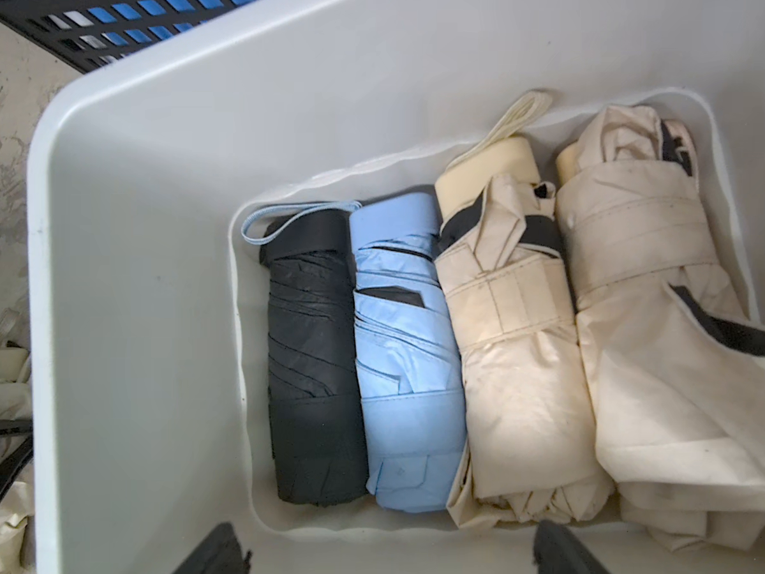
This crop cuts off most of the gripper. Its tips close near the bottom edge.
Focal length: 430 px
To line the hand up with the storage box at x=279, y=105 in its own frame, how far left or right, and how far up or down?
0.048 meters to the left, 0.078 meters up.
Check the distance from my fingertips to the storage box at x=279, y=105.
0.163 meters.
